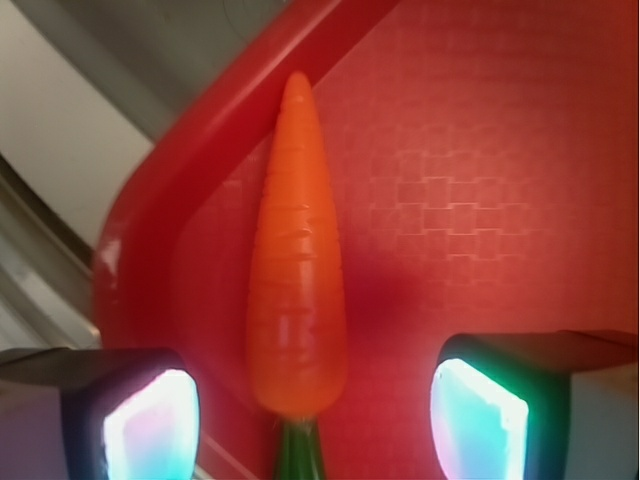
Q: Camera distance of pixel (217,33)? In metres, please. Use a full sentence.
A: The distance between the lens and pixel (217,33) is 0.110 metres.
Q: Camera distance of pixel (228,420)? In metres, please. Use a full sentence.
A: The distance between the lens and pixel (228,420) is 0.106 metres.
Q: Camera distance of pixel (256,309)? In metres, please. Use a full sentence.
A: The distance between the lens and pixel (256,309) is 0.096 metres.
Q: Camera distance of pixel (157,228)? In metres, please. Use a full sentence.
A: The distance between the lens and pixel (157,228) is 0.104 metres.
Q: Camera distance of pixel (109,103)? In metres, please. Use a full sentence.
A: The distance between the lens and pixel (109,103) is 0.111 metres.
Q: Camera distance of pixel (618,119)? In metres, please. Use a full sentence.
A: The distance between the lens and pixel (618,119) is 0.106 metres.
